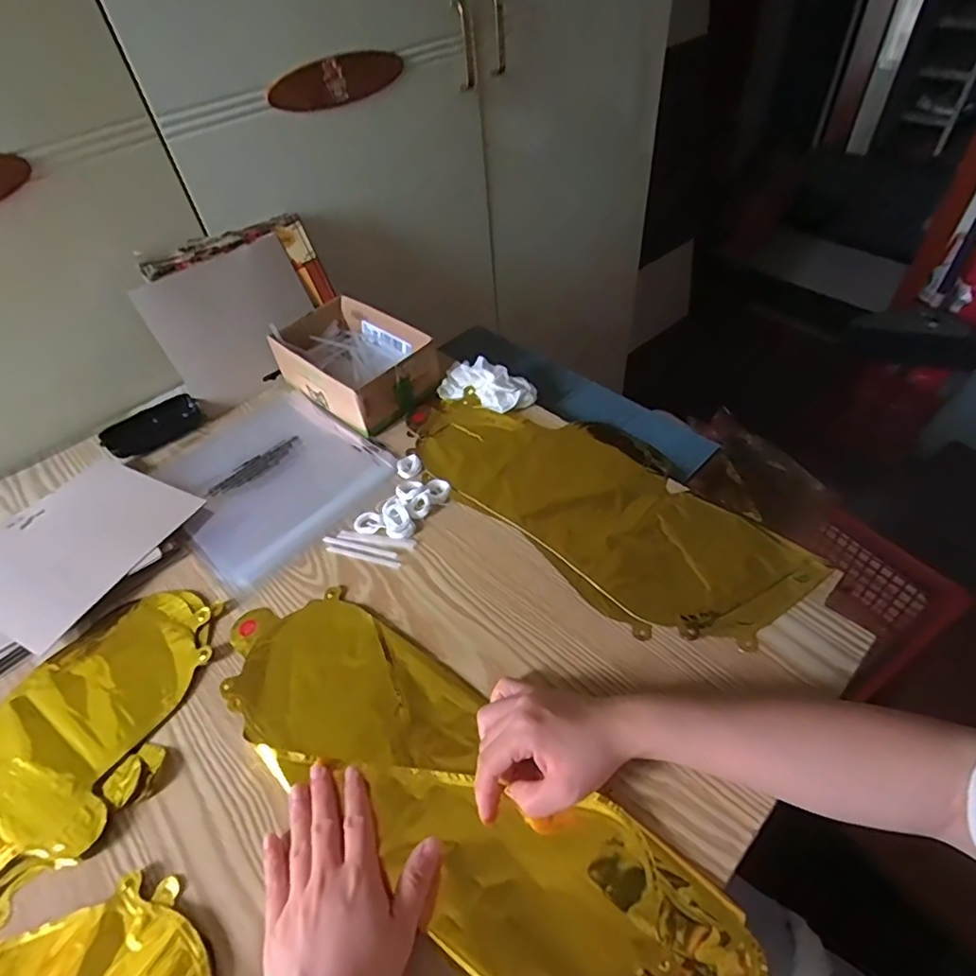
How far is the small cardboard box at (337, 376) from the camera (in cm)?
70.3
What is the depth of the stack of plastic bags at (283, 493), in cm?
62.3
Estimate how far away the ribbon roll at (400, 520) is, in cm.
54.9
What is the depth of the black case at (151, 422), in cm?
68.6
